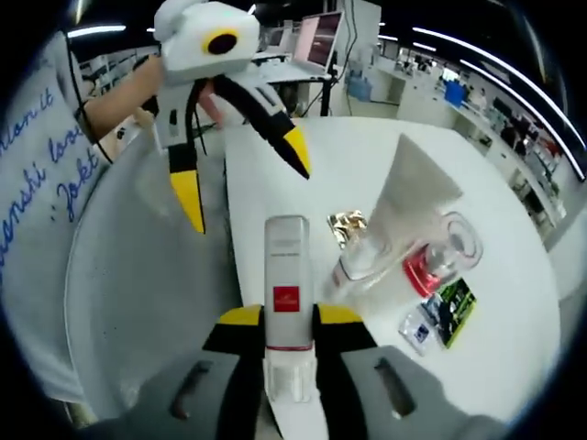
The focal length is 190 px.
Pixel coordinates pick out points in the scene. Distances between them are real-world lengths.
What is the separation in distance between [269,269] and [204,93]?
0.182 meters

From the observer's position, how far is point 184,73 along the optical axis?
0.099 meters

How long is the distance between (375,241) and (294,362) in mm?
101

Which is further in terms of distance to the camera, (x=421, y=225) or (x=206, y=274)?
(x=206, y=274)

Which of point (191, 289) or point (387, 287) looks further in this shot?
point (191, 289)

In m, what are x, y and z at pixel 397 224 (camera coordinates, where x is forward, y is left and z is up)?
(0.130, -0.080, -0.004)

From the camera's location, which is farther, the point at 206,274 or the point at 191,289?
the point at 206,274

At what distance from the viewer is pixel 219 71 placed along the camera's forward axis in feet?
0.392

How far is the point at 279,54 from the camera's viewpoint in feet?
3.323

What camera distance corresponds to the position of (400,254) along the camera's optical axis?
130 millimetres

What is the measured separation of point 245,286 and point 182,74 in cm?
23.7

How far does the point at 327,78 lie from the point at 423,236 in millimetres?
565

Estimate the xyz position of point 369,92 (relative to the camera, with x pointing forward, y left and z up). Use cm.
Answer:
(258.5, -132.4, 217.9)

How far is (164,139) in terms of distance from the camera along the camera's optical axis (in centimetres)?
11.4

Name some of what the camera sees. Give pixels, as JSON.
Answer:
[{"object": "clear rectangular bottle", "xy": [286, 275]}]

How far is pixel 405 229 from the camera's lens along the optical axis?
0.406ft

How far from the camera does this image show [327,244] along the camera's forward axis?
27.1 centimetres

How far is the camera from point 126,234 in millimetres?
138
